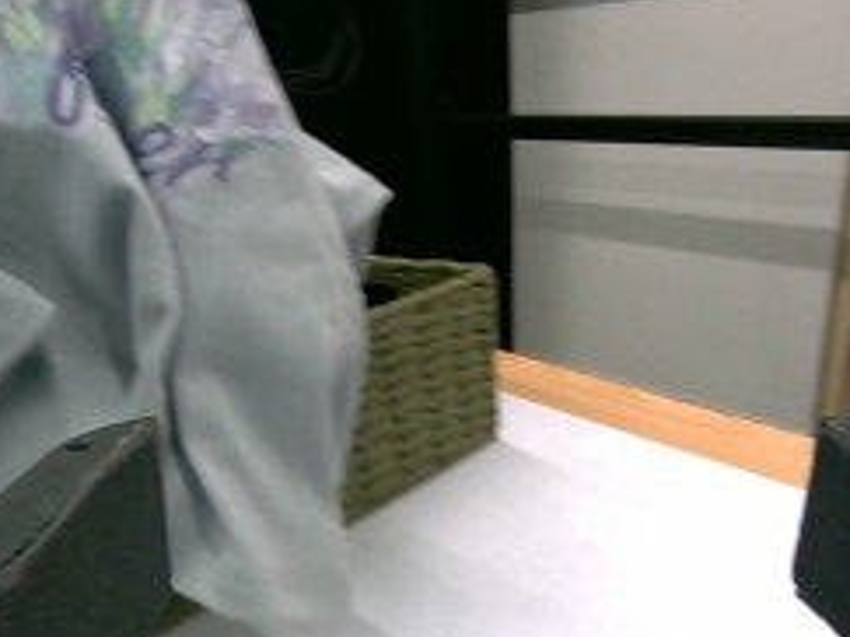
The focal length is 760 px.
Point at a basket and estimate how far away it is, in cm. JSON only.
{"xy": [428, 418], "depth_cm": 45.8}
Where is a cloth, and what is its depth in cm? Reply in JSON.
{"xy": [15, 295], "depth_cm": 22.7}
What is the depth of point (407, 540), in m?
0.418
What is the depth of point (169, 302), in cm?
24.1
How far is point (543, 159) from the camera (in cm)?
170.6
